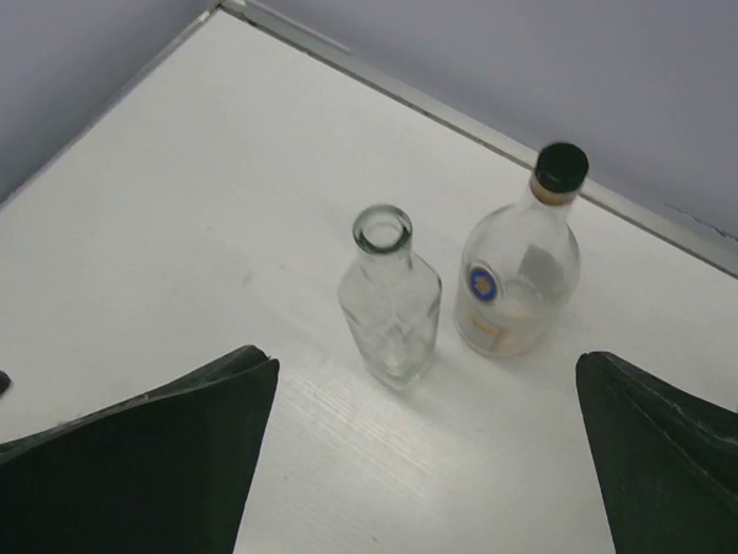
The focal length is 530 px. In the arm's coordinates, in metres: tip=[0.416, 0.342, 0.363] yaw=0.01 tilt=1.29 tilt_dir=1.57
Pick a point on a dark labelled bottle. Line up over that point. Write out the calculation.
Dark labelled bottle: at (520, 264)
Spot straight below the gripper: (422, 474)
Offset right in the picture ≈ 0.063 m
Offset up in the picture ≈ 0.116 m
Picture right, in the arm's axes = (cos(yaw), sin(yaw)) = (cos(0.01), sin(0.01)) = (1.000, 0.010)
Picture up, in the arm's axes = (-sin(yaw), cos(yaw)) = (-0.010, 1.000)
Move = offset right × picture right + offset up × picture up = 0.063 × (1.000, 0.010) + 0.116 × (-0.010, 1.000) = (0.062, 0.117) m
Target = tip + move = (0.416, 0.342) + (0.062, 0.117) = (0.478, 0.459) m
Length of the move = √(0.062² + 0.117²) = 0.132 m
Already lined up (within 0.02 m)? 0.132 ≥ 0.02, so no
